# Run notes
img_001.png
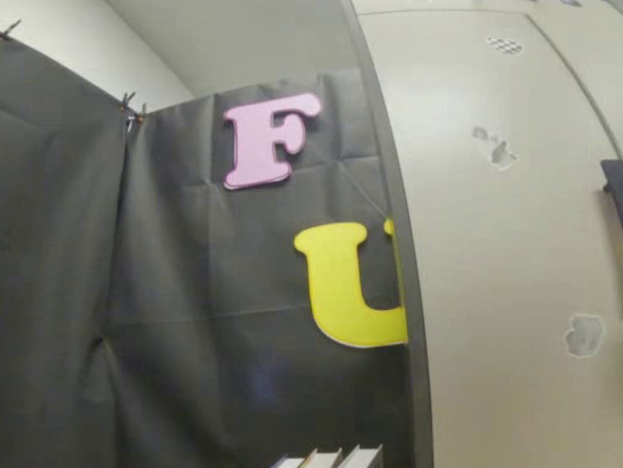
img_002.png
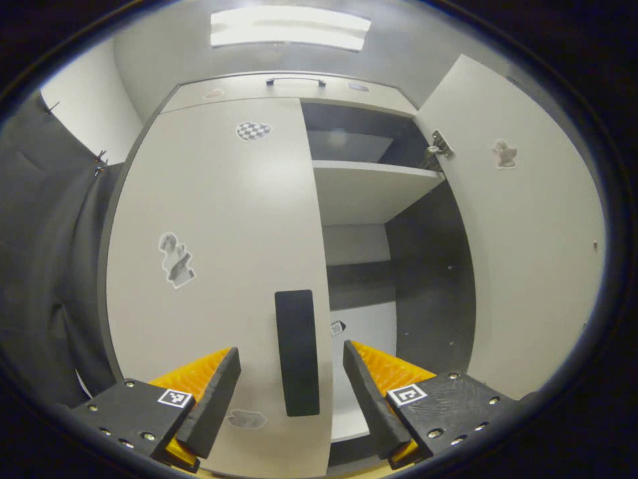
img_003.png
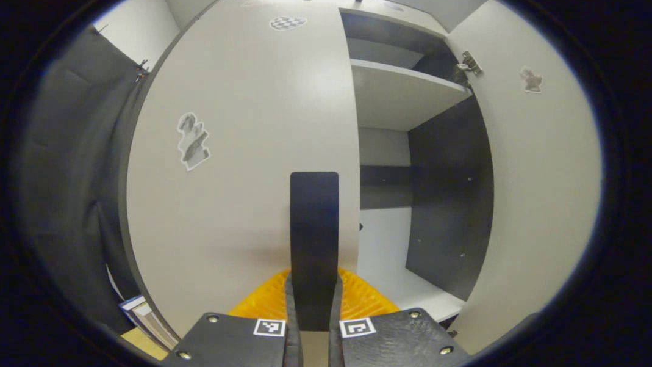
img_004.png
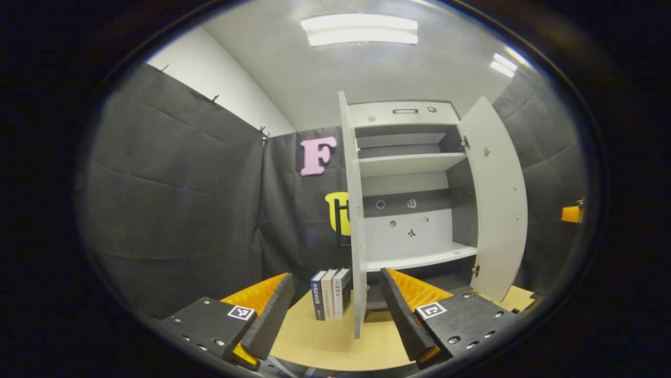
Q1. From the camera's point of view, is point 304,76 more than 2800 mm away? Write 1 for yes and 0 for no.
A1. 0

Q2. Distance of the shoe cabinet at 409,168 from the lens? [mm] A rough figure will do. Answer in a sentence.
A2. The distance between the lens and the shoe cabinet at 409,168 is 752 mm.

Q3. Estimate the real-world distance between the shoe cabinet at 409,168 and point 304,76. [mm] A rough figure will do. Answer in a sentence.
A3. Between the shoe cabinet at 409,168 and point 304,76, the distance is 2018 mm.

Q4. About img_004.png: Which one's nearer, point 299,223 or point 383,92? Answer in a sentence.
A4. Checking point 299,223 against point 383,92, the one with less depth is point 299,223.

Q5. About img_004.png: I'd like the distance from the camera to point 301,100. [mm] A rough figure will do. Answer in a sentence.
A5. Seen from the camera, point 301,100 lies at a depth of 2190 mm.

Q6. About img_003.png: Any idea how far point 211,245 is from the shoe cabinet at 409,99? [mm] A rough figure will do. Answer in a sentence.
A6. The shoe cabinet at 409,99 lies at a distance from point 211,245 of about 414 mm.

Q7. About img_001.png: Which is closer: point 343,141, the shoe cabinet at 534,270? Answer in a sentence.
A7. Depth-wise, of point 343,141 and the shoe cabinet at 534,270, the nearer is the shoe cabinet at 534,270.

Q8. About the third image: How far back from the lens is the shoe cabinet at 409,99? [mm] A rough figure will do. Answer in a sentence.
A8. The shoe cabinet at 409,99 appears at a camera distance of 331 mm.

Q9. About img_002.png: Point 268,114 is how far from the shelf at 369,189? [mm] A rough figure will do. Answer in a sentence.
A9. The 3D distance between the shelf at 369,189 and point 268,114 comes to 233 mm.

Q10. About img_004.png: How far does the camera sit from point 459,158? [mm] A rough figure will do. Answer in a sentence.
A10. The camera depth at point 459,158 is 599 mm.

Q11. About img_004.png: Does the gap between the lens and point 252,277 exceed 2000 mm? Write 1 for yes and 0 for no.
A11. 0

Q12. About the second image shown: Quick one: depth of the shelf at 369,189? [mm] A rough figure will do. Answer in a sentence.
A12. The distance from the camera to the shelf at 369,189 is 384 mm.

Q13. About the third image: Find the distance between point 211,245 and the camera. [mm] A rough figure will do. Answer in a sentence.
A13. The image puts point 211,245 at a depth of 150 mm.

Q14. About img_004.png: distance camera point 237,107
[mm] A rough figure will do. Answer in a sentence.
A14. The camera is separated from point 237,107 by 1343 mm.

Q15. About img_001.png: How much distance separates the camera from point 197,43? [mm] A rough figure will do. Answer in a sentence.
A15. Relative to the camera, point 197,43 sits at a depth of 2140 mm.

